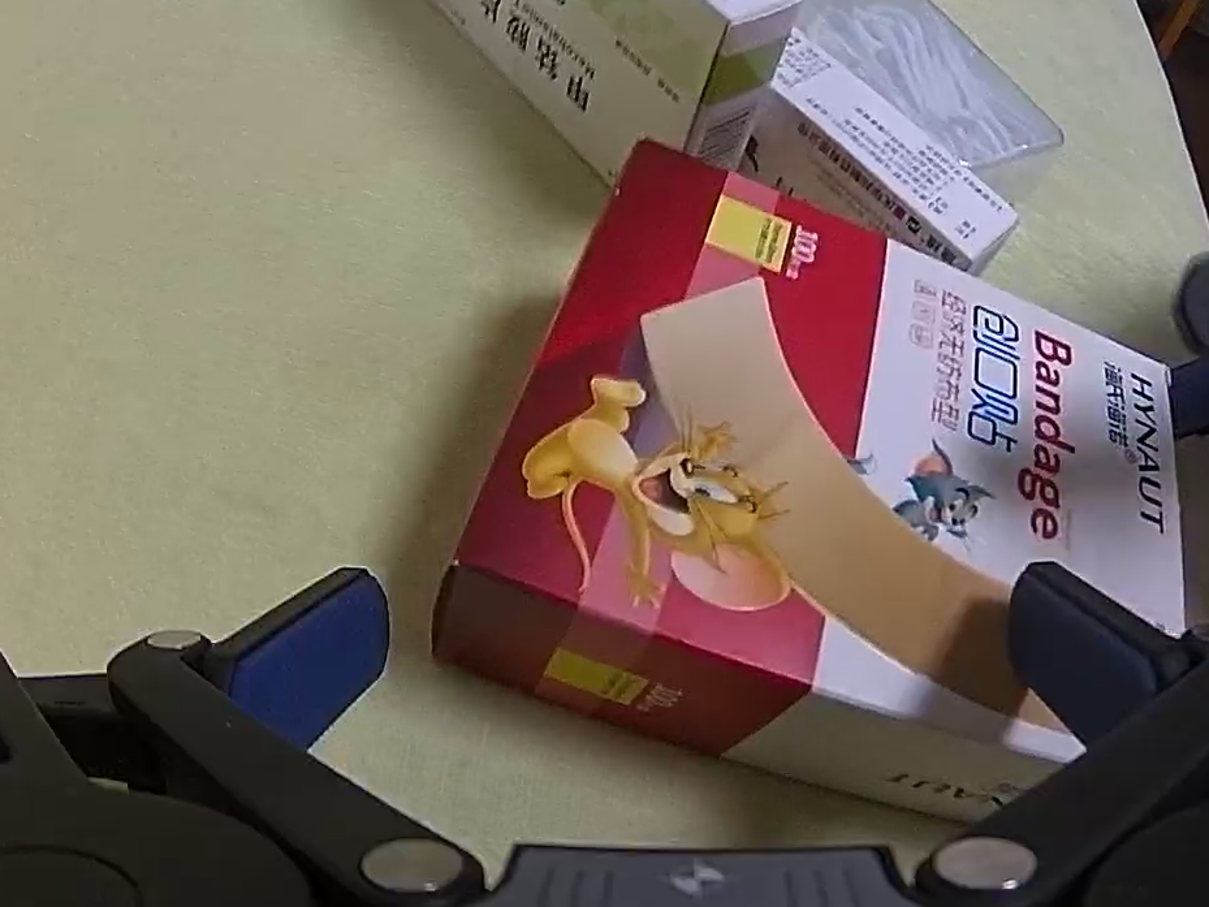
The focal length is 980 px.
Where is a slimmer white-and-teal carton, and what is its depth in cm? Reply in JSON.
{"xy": [897, 169], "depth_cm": 23.3}
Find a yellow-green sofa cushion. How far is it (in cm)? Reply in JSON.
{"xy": [51, 234], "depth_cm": 19.9}
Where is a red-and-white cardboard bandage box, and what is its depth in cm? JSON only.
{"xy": [819, 469], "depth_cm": 16.0}
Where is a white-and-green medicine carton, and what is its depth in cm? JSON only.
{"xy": [597, 13], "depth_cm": 23.1}
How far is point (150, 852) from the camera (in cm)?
5.7
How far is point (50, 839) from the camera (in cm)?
5.5
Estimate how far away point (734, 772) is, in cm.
16.3
